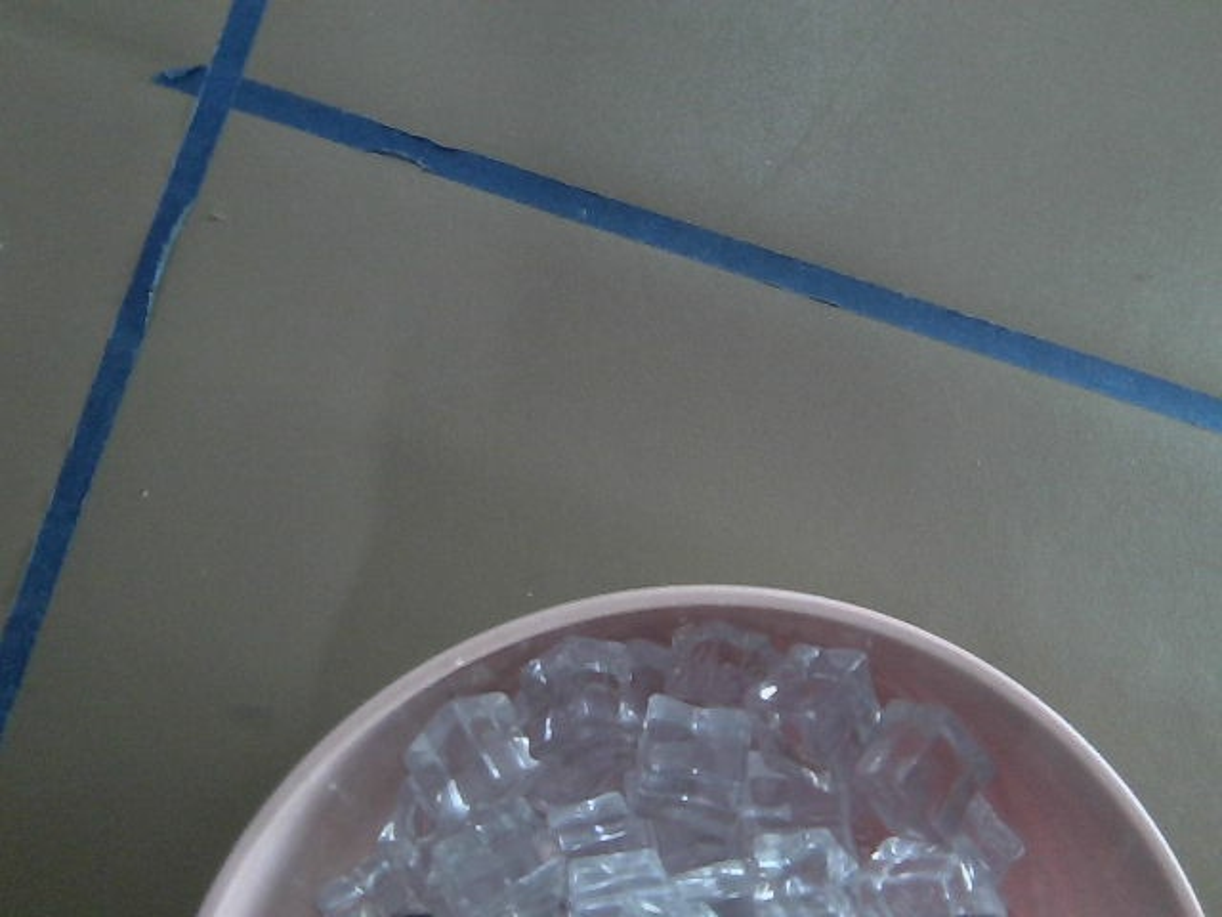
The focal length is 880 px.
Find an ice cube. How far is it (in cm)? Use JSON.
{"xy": [923, 768], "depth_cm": 20.3}
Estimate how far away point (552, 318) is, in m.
0.263
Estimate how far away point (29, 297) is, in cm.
25.9
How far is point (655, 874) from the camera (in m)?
0.200
